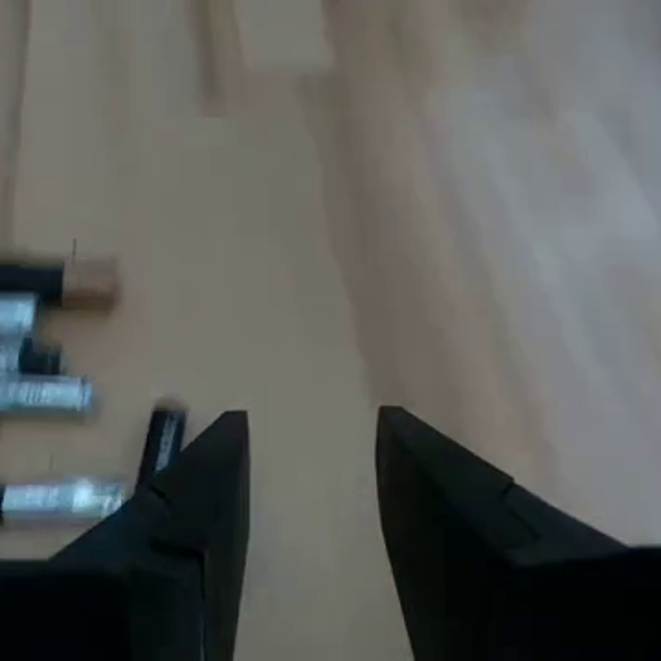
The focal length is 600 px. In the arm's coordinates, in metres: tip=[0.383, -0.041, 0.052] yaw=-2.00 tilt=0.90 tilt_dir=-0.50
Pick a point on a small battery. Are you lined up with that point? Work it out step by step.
Small battery: at (24, 393)
Where the gripper would land, going straight down: (260, 518)
Gap right in the picture: about -0.066 m
Gap up in the picture: about 0.029 m
Picture right, in the arm's axes = (cos(yaw), sin(yaw)) = (cos(-2.00), sin(-2.00)) = (-0.416, -0.909)
Picture up, in the arm's axes = (-sin(yaw), cos(yaw)) = (0.909, -0.416)
Move = gap right * picture right + gap up * picture up = -0.066 * (-0.416, -0.909) + 0.029 * (0.909, -0.416) = (0.054, 0.048) m
New position = tip + move = (0.383, -0.041) + (0.054, 0.048) = (0.437, 0.007) m
Length of the move = sqrt(0.054^2 + 0.048^2) = 0.072 m
Lined up (within 0.02 m)? 0.072 >= 0.02, so no
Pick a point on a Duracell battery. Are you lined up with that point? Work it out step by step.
Duracell battery: at (74, 283)
Where the gripper would land, going straight down: (260, 518)
Gap right in the picture: about -0.057 m
Gap up in the picture: about 0.065 m
Picture right, in the arm's axes = (cos(yaw), sin(yaw)) = (cos(-2.00), sin(-2.00)) = (-0.416, -0.909)
Picture up, in the arm's axes = (-sin(yaw), cos(yaw)) = (0.909, -0.416)
Move = gap right * picture right + gap up * picture up = -0.057 * (-0.416, -0.909) + 0.065 * (0.909, -0.416) = (0.083, 0.025) m
New position = tip + move = (0.383, -0.041) + (0.083, 0.025) = (0.466, -0.016) m
Length of the move = sqrt(0.083^2 + 0.025^2) = 0.087 m
Lined up (within 0.02 m)? 0.087 >= 0.02, so no
